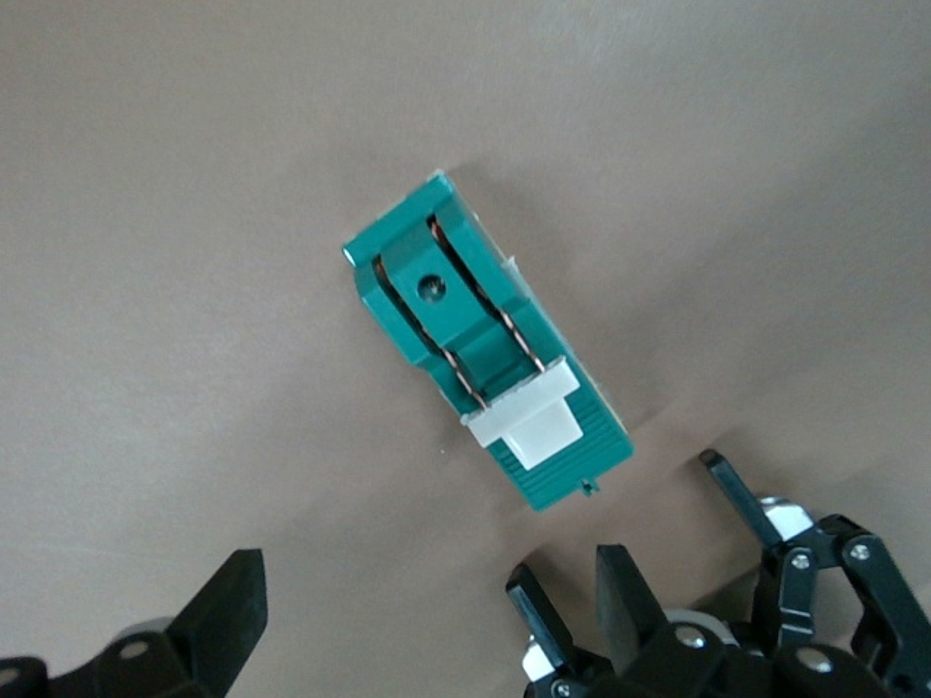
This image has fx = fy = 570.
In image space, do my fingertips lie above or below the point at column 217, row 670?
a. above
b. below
a
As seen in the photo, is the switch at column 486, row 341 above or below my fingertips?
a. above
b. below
a
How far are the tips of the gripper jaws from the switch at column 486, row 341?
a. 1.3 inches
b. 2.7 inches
b
